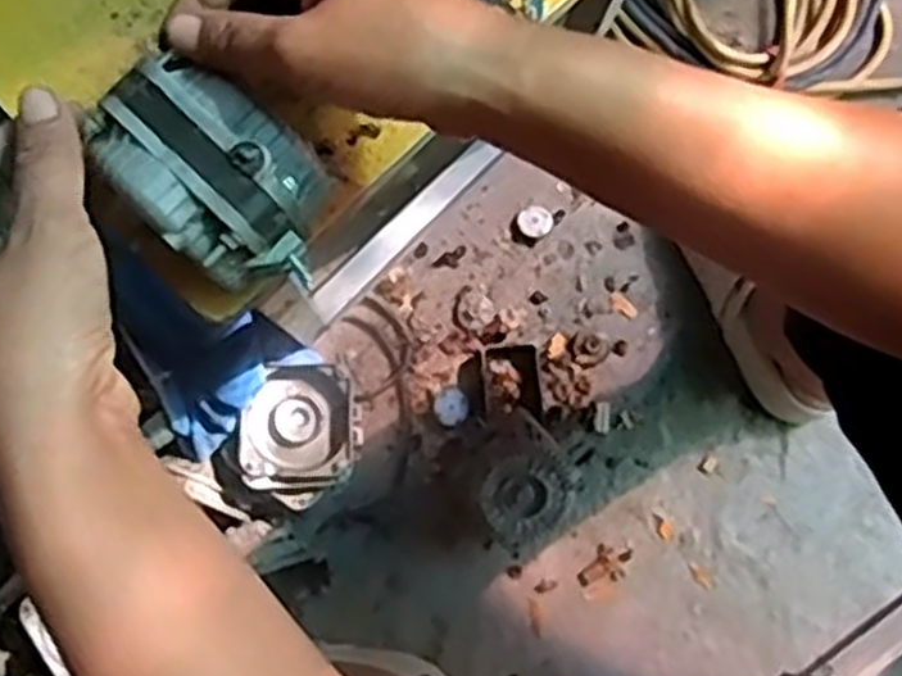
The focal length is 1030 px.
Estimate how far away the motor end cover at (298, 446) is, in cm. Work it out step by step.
Edge pixels: (298, 364), (298, 511)
Real size ≈ 11.1 cm
Apparent size = 511 - 364 = 147 px
Depth = focal length · real size / apparent size = 1030 · 11.1 / 147 = 77.8 cm
